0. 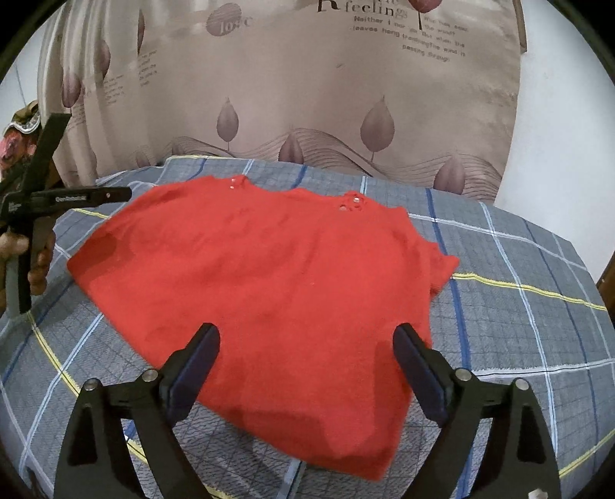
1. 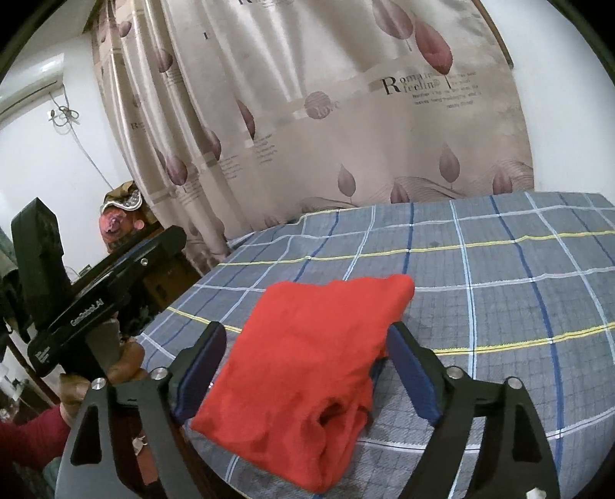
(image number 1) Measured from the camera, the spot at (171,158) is seventy-nine centimetres away.
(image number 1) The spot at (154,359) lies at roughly thirty-nine centimetres from the camera.
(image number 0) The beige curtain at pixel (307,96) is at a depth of thirty-one centimetres.
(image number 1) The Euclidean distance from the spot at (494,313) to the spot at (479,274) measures eight centimetres.
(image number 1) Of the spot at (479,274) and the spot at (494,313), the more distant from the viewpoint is the spot at (479,274).
